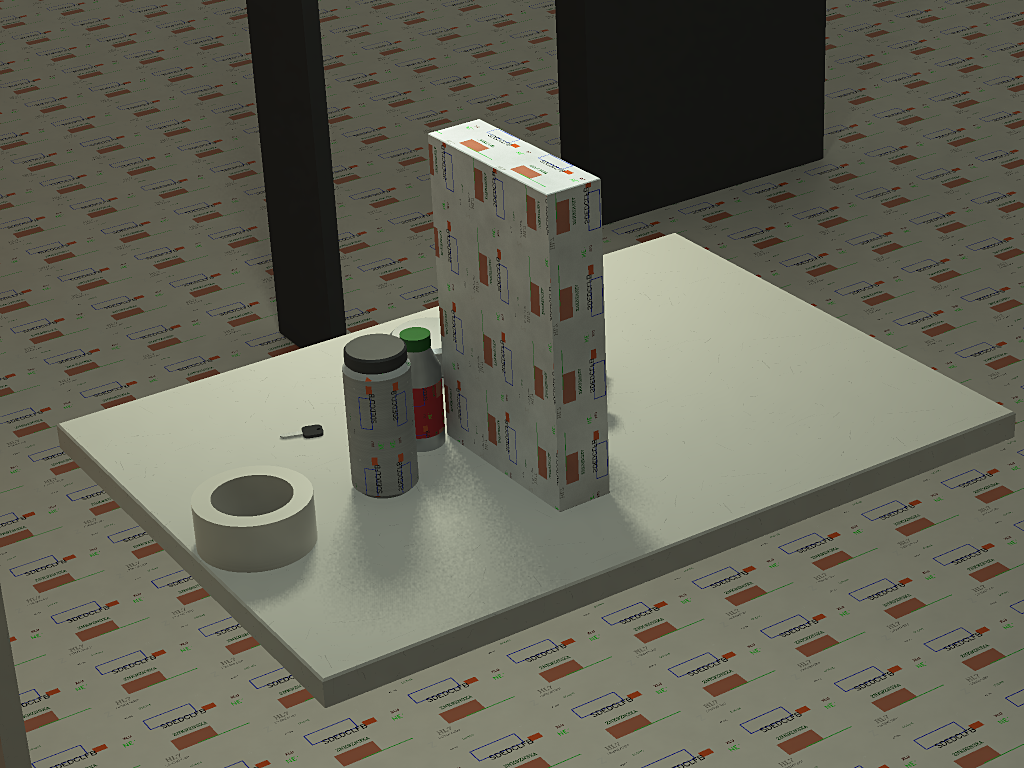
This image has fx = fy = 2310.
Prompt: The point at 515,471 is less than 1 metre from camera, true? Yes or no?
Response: no

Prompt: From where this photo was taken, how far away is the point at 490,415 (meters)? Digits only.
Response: 2.20

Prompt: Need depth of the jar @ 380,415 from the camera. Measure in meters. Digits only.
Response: 2.13

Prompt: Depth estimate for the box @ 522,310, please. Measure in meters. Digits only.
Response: 2.09

